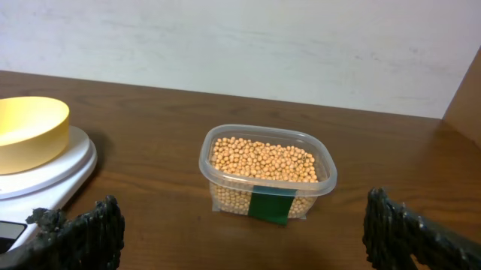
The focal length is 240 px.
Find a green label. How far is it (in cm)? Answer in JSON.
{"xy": [269, 207], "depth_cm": 27.6}
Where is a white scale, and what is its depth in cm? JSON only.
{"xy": [42, 187], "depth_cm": 26.5}
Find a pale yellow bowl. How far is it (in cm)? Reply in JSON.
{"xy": [34, 115], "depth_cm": 32.3}
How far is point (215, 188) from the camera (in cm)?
27.3
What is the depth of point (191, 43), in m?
0.555
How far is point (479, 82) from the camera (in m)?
0.554
